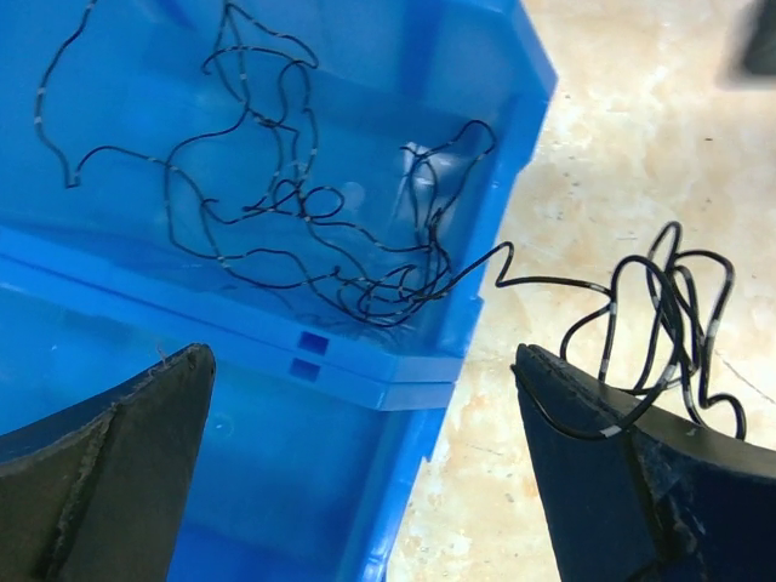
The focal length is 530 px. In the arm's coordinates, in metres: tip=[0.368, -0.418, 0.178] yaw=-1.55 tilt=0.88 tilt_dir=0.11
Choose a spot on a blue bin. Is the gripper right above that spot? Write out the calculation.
Blue bin: pixel (434, 69)
Spot straight below the gripper: (376, 343)
Gap right in the image ≈ 0.023 m
Gap up in the image ≈ 0.126 m
Image right, in the arm's axes = (cos(yaw), sin(yaw)) = (cos(-1.55), sin(-1.55)) = (0.021, -1.000)
Image up, in the arm's axes = (-sin(yaw), cos(yaw)) = (1.000, 0.021)
Move = gap right * image right + gap up * image up = 0.023 * (0.021, -1.000) + 0.126 * (1.000, 0.021) = (0.126, -0.020) m
New position = tip + move = (0.368, -0.418) + (0.126, -0.020) = (0.494, -0.438) m
Length of the move = sqrt(0.126^2 + (-0.020)^2) = 0.128 m
Lined up (within 0.02 m)? 0.128 >= 0.02, so no
